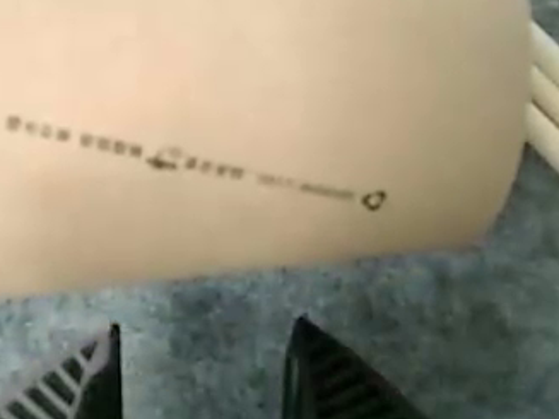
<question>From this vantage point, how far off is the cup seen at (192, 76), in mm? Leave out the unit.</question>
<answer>91</answer>
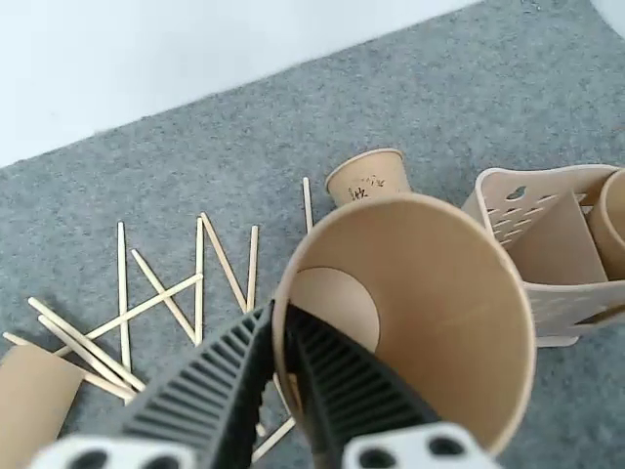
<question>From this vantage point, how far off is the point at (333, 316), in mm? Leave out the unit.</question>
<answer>187</answer>
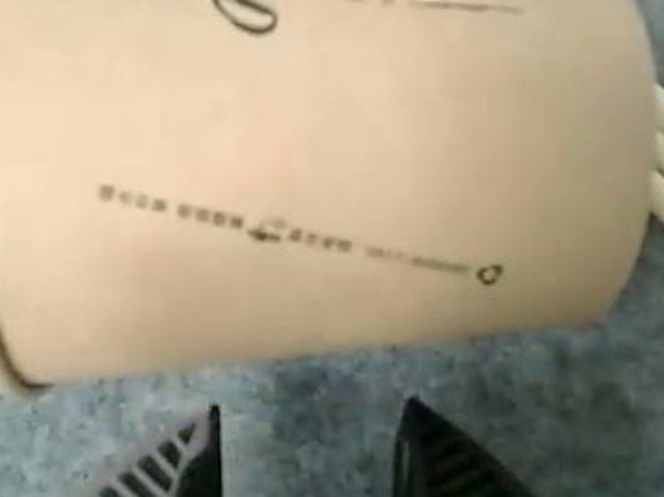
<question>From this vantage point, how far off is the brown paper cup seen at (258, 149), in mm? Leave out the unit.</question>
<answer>92</answer>
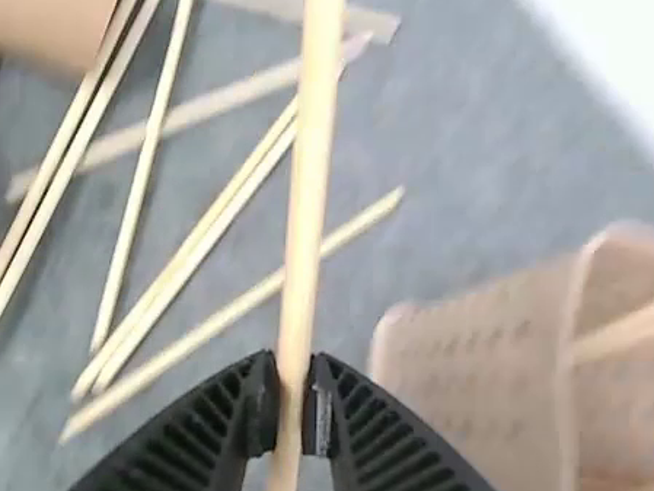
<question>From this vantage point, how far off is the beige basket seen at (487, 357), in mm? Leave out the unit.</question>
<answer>223</answer>
